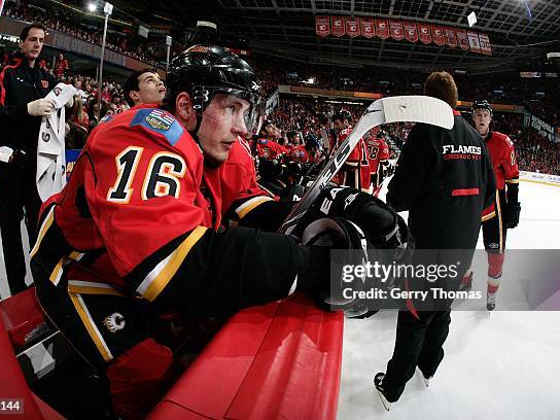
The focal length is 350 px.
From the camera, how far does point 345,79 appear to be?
29.8 metres

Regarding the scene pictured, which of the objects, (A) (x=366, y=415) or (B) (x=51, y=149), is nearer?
(A) (x=366, y=415)

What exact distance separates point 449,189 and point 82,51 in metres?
17.9

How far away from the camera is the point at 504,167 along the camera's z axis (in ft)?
9.74

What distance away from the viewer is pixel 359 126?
1.08 m

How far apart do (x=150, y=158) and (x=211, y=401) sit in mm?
495

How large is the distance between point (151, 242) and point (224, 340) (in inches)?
8.9

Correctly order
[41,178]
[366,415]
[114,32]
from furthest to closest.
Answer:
[114,32] → [41,178] → [366,415]

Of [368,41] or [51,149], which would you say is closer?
[51,149]

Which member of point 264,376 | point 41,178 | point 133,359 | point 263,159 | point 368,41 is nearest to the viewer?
point 264,376

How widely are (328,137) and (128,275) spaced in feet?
16.7

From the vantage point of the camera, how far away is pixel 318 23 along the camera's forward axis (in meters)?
19.5

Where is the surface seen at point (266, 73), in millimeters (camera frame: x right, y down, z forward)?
(-1118, -10819, 27780)

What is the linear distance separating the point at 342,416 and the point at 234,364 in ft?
4.69

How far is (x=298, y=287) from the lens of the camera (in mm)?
746

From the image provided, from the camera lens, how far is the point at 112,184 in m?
0.70

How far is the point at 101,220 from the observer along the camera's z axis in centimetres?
72

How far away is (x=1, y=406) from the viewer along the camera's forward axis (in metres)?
0.41

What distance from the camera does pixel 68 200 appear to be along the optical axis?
966mm

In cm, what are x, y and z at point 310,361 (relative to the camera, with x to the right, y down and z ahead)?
(5, 24, 55)

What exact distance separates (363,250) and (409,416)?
140 cm

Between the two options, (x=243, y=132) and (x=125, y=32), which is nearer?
(x=243, y=132)

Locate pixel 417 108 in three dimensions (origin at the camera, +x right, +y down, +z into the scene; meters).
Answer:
(0.40, -0.30, 1.03)
